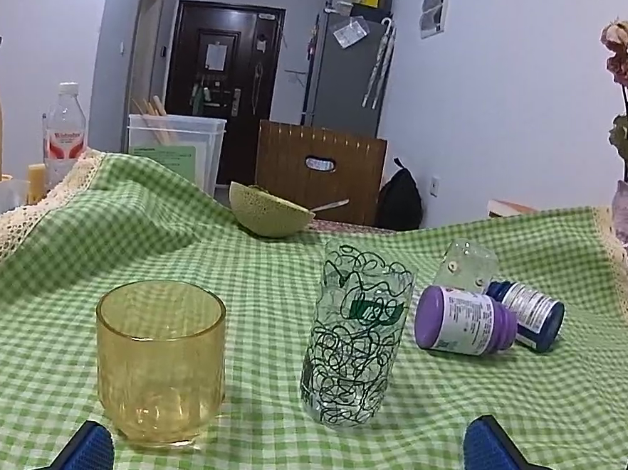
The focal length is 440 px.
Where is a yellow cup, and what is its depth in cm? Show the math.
Location: (150, 318)
Edges: (97, 364), (223, 364)
Size in the image = 223 - 97 = 126 px
True size ≈ 7.2 cm
Depth = focal length × true size / size in the image = 440 × 7.2 / 126 = 25.1 cm
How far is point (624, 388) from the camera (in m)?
0.38
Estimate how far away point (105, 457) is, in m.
0.10
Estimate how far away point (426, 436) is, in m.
0.28
